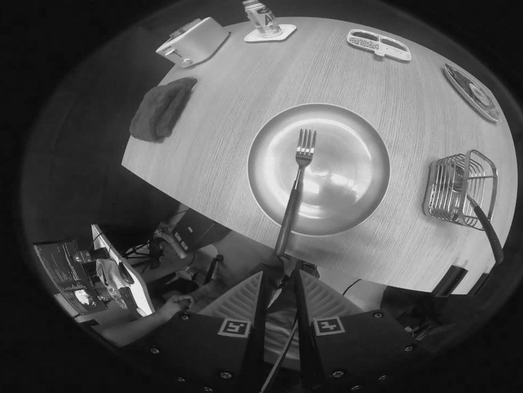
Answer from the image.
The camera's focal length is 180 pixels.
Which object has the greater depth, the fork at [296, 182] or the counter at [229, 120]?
counter
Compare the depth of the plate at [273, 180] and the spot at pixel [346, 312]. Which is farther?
plate at [273, 180]
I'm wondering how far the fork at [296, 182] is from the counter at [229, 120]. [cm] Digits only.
19.8
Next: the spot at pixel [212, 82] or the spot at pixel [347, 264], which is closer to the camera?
spot at pixel [347, 264]
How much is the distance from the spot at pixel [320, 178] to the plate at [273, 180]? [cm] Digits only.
7.4
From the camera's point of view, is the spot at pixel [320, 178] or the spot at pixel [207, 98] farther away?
spot at pixel [207, 98]
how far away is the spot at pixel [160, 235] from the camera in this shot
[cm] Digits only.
141.3
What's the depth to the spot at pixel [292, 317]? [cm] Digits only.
36.7
